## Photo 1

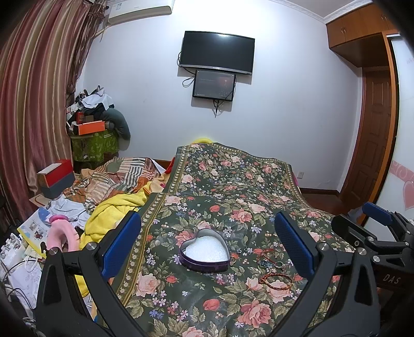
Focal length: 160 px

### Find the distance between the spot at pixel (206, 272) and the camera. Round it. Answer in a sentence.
The distance between the lens and the spot at pixel (206, 272) is 26 cm.

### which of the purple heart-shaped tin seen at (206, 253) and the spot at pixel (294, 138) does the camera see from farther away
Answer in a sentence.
Between the spot at pixel (294, 138) and the purple heart-shaped tin seen at (206, 253), the one that lies farther from the camera is the spot at pixel (294, 138).

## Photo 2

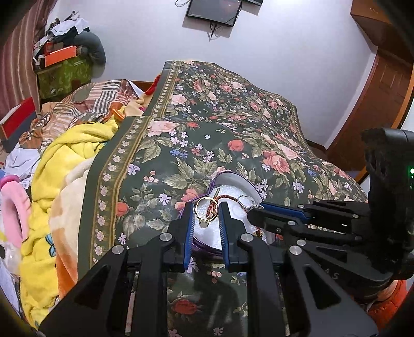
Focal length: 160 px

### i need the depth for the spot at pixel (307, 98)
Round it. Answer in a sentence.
The estimated depth of the spot at pixel (307, 98) from the camera is 143 cm.

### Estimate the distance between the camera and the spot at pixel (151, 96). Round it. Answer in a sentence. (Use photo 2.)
From the lens, the spot at pixel (151, 96) is about 54 cm away.

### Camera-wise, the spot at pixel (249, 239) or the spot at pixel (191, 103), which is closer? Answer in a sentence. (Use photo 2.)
In the depth comparison of the spot at pixel (249, 239) and the spot at pixel (191, 103), the closer one is the spot at pixel (249, 239).

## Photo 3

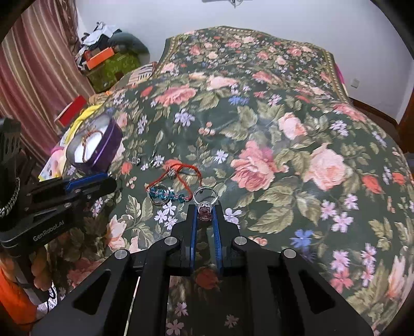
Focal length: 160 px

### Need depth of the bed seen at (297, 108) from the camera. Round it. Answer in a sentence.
The estimated depth of the bed seen at (297, 108) from the camera is 16 cm.

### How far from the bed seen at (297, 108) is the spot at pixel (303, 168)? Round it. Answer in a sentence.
The distance from the spot at pixel (303, 168) to the bed seen at (297, 108) is 9 cm.

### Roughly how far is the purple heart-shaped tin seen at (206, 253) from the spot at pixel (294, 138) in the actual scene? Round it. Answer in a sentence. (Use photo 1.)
The estimated distance from the spot at pixel (294, 138) to the purple heart-shaped tin seen at (206, 253) is 173 cm.

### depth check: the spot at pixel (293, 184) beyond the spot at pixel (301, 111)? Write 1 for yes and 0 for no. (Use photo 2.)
0

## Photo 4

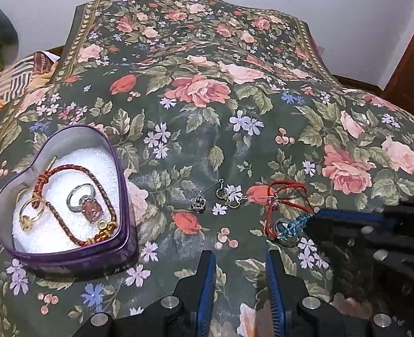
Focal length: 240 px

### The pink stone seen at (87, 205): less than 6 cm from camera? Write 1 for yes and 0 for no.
0

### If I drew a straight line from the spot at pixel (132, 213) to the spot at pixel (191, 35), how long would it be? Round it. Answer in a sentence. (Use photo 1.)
A straight line from the spot at pixel (132, 213) to the spot at pixel (191, 35) would be 176 cm long.

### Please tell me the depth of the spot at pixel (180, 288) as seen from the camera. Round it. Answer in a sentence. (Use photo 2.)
The camera sees the spot at pixel (180, 288) at a depth of 11 cm.

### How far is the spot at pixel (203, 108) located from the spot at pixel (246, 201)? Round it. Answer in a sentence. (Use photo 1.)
Measured point to point, the spot at pixel (203, 108) and the spot at pixel (246, 201) are 128 cm apart.

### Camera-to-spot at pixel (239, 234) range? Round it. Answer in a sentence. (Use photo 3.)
From where the picture was taken, the spot at pixel (239, 234) is about 8 cm away.

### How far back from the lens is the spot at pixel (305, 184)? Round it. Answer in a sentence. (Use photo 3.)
From the lens, the spot at pixel (305, 184) is about 11 cm away.

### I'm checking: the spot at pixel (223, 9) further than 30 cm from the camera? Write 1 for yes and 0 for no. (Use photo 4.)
1

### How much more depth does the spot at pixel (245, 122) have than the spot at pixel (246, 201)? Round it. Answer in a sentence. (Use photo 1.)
Depth-wise, the spot at pixel (245, 122) exceeds the spot at pixel (246, 201) by 109 cm.

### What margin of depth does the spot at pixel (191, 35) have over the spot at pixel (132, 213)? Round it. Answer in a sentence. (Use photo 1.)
Behind the spot at pixel (132, 213), at a greater camera distance, sits the spot at pixel (191, 35), by 110 cm.

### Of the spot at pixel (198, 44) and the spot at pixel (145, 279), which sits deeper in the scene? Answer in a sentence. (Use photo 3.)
Out of the spot at pixel (198, 44) and the spot at pixel (145, 279), the one further from the camera is the spot at pixel (198, 44).

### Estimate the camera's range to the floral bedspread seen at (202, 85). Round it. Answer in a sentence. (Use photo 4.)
As far as I can tell, the floral bedspread seen at (202, 85) is 22 cm from the camera.

